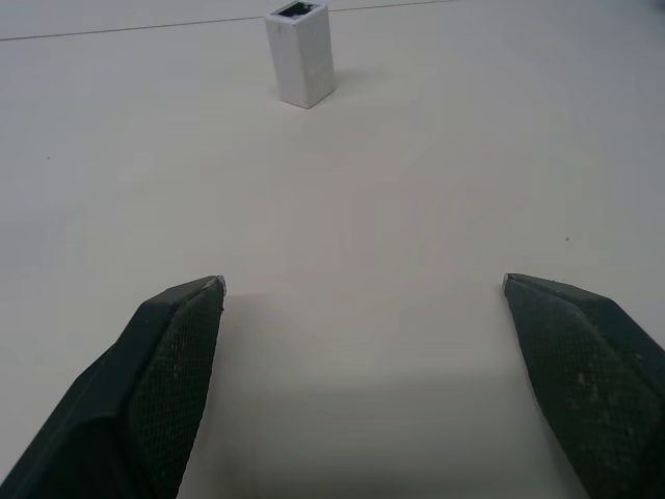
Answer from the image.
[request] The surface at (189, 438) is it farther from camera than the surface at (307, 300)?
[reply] no
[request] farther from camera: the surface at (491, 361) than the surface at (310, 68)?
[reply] no
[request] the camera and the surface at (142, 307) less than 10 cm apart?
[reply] yes
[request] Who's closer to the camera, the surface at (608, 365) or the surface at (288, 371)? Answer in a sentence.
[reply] Between the surface at (608, 365) and the surface at (288, 371), the one more in the foreground is the surface at (608, 365).
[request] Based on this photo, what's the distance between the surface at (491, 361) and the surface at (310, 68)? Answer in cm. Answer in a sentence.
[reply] From the surface at (491, 361) to the surface at (310, 68) it is 13.9 cm.
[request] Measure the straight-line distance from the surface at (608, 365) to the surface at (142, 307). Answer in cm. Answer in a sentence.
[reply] The Euclidean distance from the surface at (608, 365) to the surface at (142, 307) measures 8.0 cm.
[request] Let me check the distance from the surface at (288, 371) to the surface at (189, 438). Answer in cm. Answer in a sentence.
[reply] The 3D distance between the surface at (288, 371) and the surface at (189, 438) comes to 3.0 cm.
